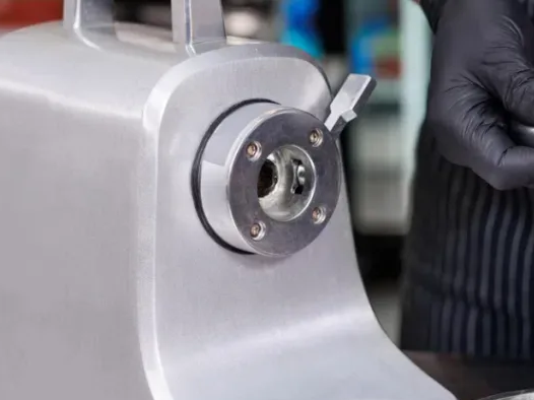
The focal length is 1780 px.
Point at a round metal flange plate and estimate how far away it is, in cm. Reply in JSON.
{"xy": [269, 179], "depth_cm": 109.8}
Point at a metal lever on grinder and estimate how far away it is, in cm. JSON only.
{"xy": [349, 102], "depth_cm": 111.9}
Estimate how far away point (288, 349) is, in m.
1.131
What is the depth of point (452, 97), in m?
1.219
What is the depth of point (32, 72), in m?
1.123
